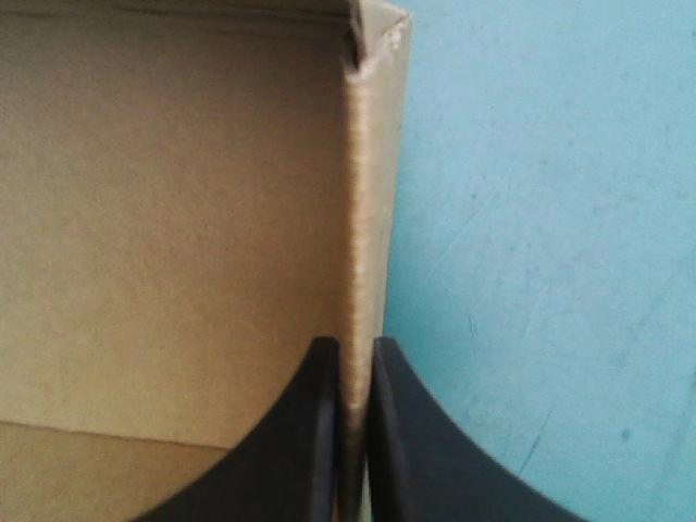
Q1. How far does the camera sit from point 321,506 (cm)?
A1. Its depth is about 6.4 centimetres.

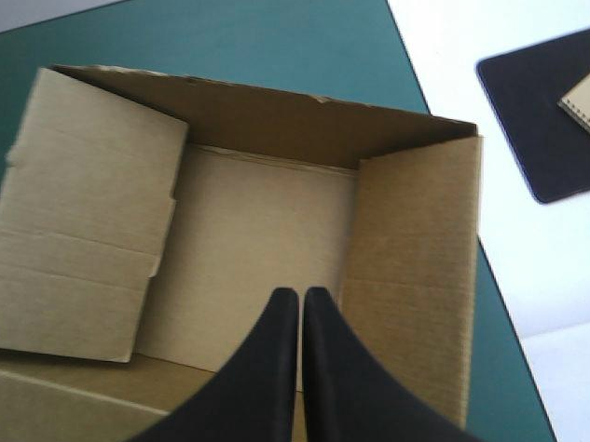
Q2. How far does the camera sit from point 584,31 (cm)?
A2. Its depth is about 55.4 centimetres.

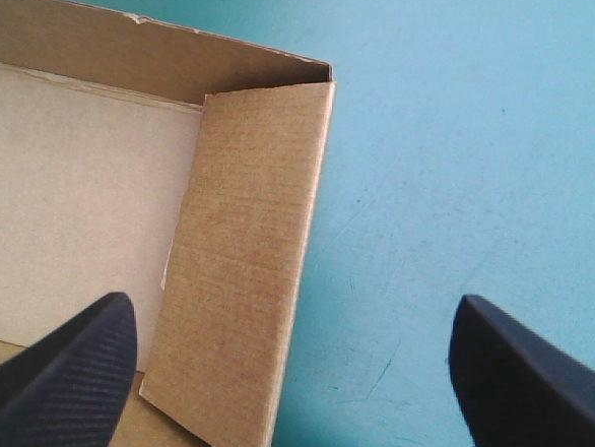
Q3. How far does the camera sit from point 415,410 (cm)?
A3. Its depth is about 33.0 centimetres.

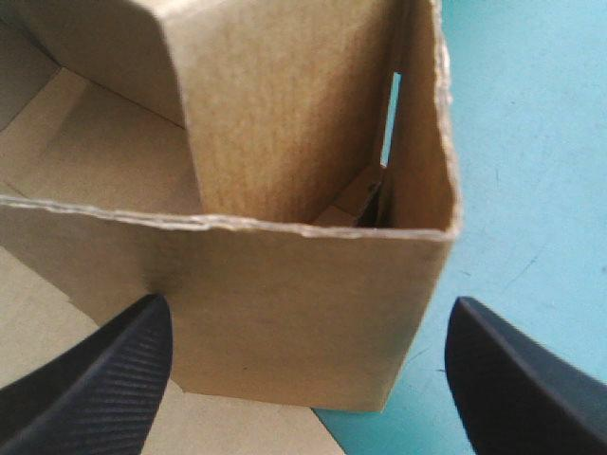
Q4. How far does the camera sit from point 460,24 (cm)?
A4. Its depth is about 34.0 centimetres.

